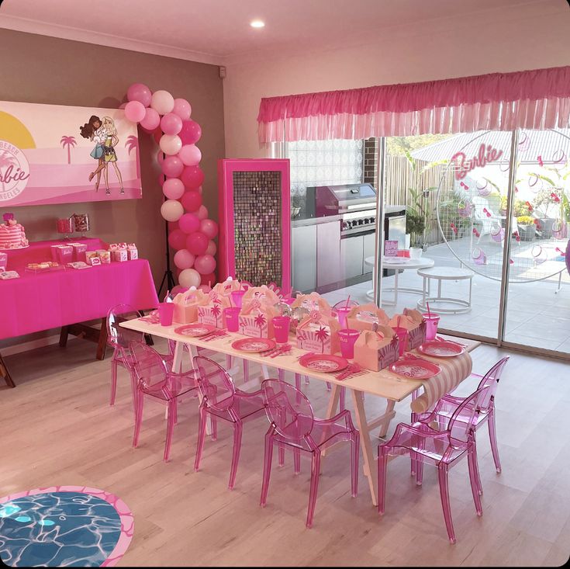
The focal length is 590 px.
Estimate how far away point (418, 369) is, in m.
3.086
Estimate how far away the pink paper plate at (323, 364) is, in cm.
317.6
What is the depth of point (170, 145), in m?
6.039
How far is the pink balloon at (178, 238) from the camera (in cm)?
646.1
